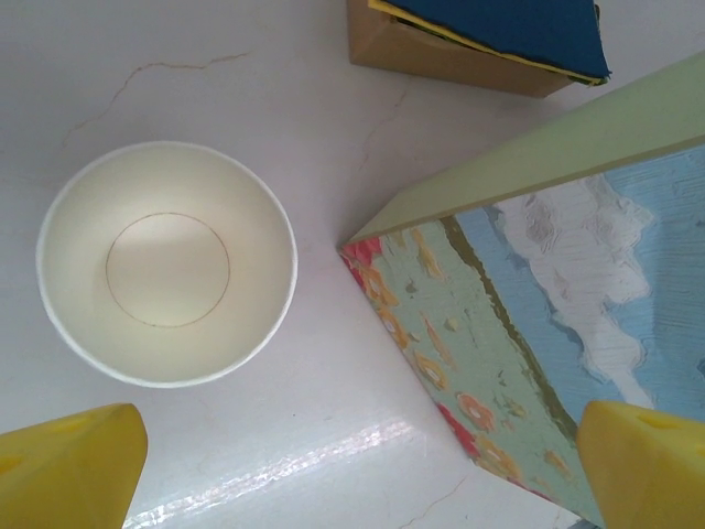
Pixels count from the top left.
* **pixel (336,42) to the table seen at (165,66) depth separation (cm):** 5
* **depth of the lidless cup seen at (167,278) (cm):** 23
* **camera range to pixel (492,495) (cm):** 36
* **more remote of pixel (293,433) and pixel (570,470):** pixel (293,433)
